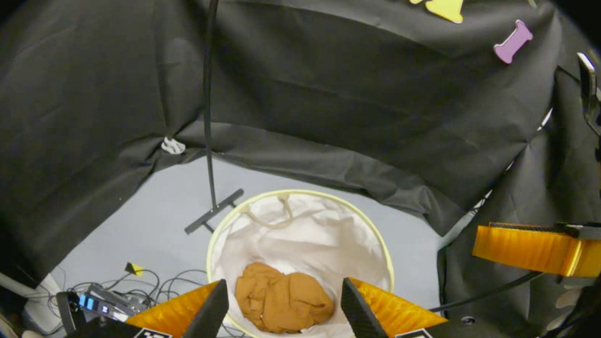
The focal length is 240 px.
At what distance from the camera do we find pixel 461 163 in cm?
86.0

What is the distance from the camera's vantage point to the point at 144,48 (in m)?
0.61

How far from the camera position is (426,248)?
1.05 metres

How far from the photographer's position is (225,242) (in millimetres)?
467

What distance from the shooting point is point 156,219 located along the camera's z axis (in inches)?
33.09

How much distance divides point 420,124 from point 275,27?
0.66m

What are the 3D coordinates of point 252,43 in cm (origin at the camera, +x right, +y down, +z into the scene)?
(-15.8, -48.2, 67.8)

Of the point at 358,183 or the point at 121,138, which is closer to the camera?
the point at 121,138

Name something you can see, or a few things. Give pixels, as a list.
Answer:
- brown garment [283,302]
- small box [101,300]
- white laundry hamper [327,238]
- black stand pole [207,94]

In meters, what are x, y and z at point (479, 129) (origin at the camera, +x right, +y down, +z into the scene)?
(0.725, -0.201, 0.740)

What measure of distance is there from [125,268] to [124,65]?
2.846 ft

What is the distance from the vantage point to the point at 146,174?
97.9cm

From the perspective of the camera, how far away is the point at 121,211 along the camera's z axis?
822mm

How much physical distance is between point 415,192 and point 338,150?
1.557ft

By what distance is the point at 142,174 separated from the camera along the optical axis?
0.96 metres

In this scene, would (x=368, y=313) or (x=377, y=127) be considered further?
(x=377, y=127)

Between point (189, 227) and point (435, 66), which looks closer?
point (435, 66)

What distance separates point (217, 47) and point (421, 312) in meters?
0.91
